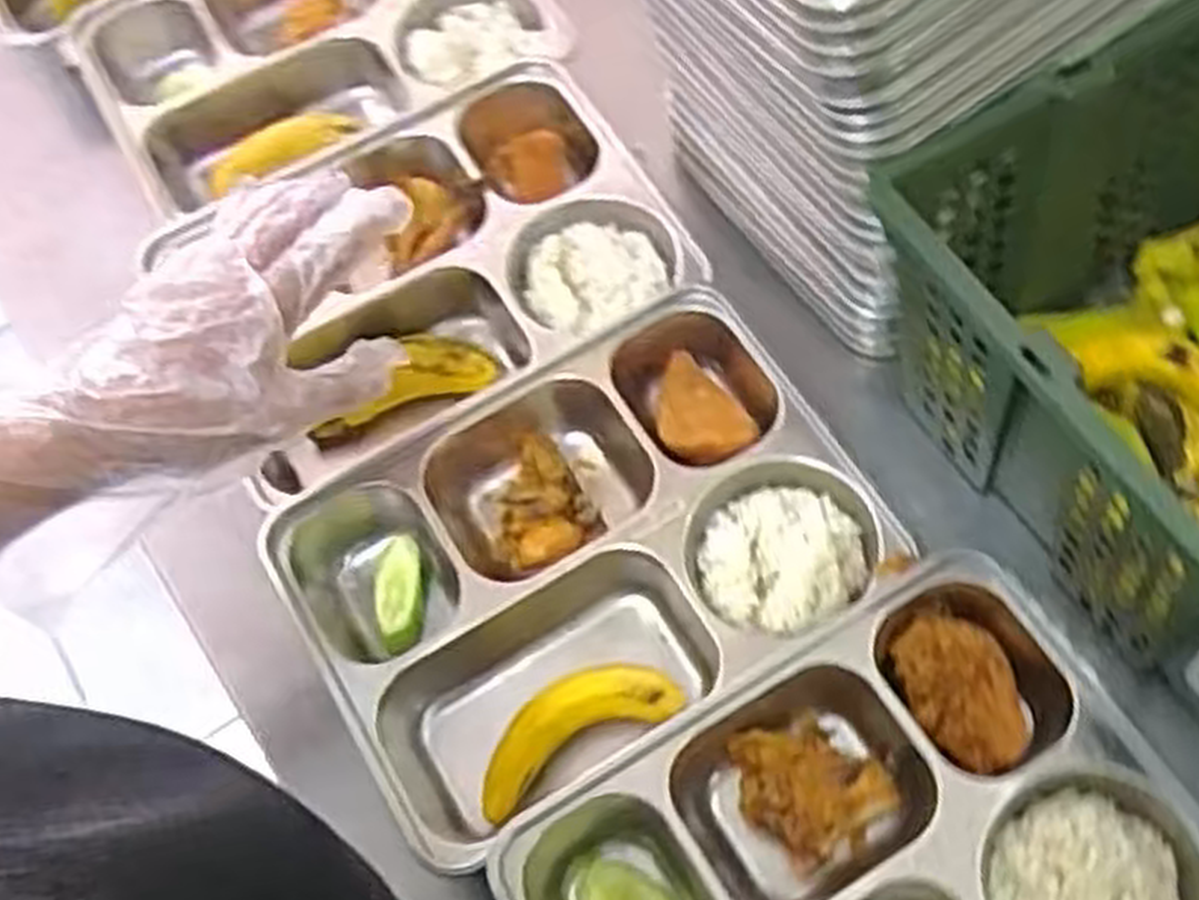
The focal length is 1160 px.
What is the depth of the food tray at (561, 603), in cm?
60.7
